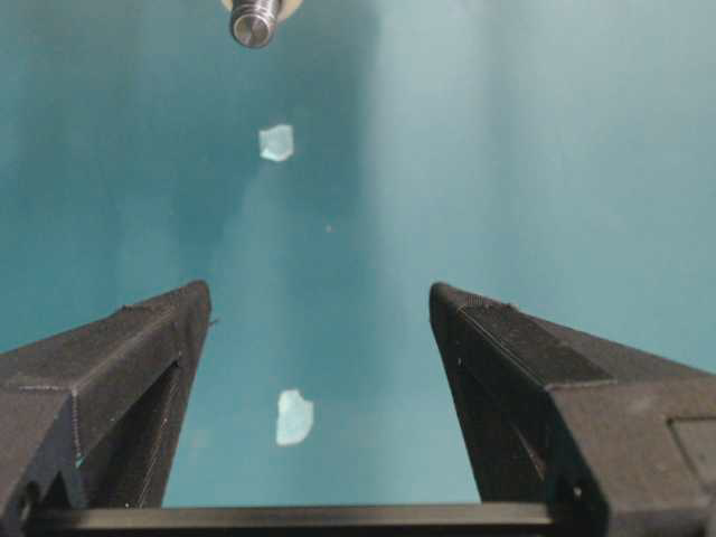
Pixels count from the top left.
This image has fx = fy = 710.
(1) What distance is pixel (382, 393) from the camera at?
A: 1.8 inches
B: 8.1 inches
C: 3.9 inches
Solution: B: 8.1 inches
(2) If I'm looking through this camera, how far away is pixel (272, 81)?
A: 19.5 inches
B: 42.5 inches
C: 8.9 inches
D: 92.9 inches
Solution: C: 8.9 inches
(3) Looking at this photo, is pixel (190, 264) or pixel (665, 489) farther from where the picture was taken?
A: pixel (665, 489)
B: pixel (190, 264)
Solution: B: pixel (190, 264)
